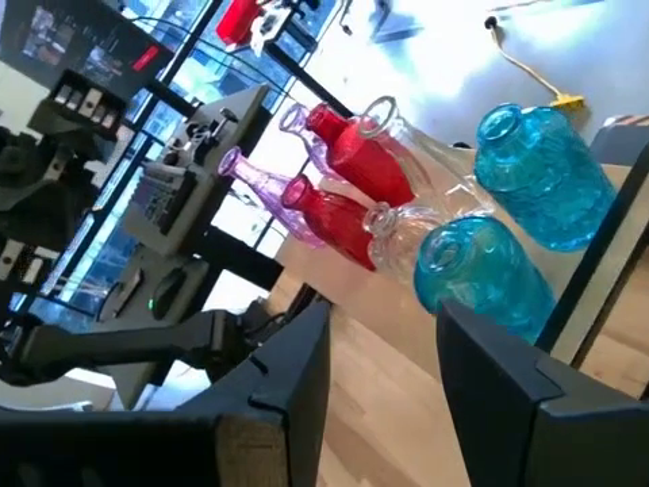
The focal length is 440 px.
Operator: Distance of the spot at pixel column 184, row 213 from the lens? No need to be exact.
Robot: approx. 997 mm
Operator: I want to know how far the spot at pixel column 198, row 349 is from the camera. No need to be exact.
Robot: approx. 614 mm
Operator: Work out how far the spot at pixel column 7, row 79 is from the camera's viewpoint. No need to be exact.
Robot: approx. 2774 mm
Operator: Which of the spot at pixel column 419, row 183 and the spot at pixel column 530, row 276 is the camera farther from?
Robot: the spot at pixel column 419, row 183
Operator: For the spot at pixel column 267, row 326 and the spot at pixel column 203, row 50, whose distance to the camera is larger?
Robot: the spot at pixel column 203, row 50
